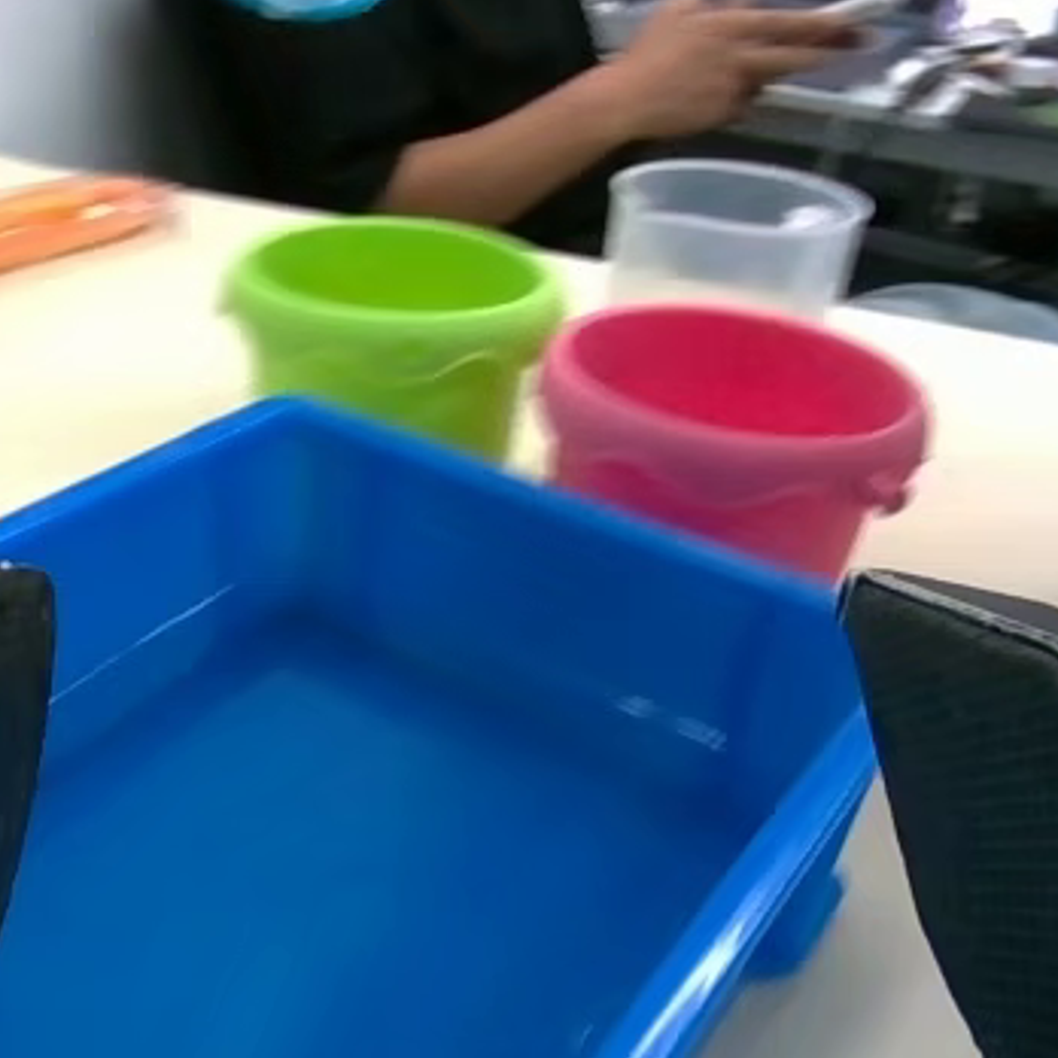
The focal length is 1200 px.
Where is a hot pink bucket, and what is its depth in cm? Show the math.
Position in the image: (801, 448)
Opposite edges: (550, 357), (910, 486)
Size in pixels = √((910 - 550)² + (486 - 357)²) = 382 px
True size ≈ 10.4 cm
Distance = focal length · true size / size in pixels = 1200 · 10.4 / 382 = 32.7 cm
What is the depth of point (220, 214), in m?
0.779
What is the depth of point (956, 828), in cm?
8.3
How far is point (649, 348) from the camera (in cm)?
38.8
